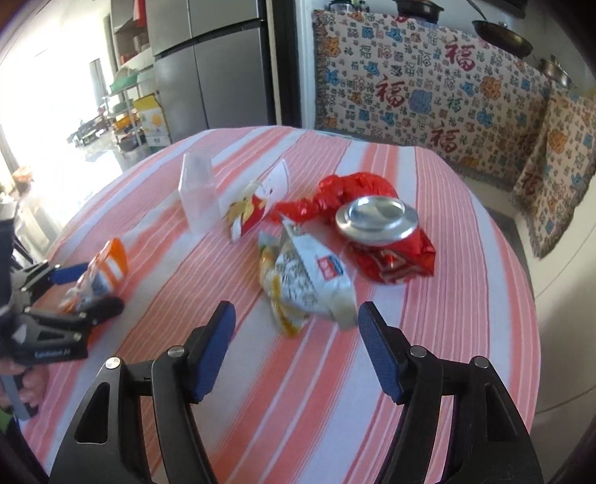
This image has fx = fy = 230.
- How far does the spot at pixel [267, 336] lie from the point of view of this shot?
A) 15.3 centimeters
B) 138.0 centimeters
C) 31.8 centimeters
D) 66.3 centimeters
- A
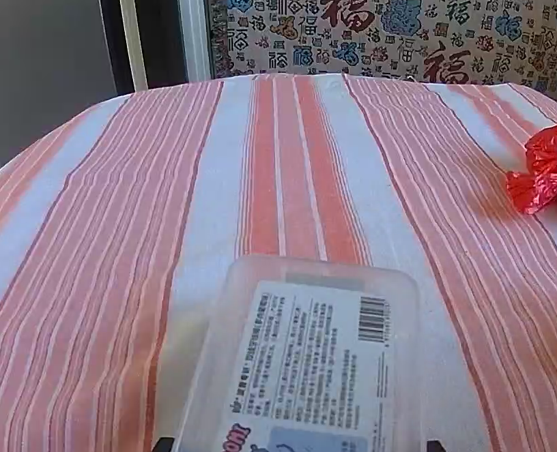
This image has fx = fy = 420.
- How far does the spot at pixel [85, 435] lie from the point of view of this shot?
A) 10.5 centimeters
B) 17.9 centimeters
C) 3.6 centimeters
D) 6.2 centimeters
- A
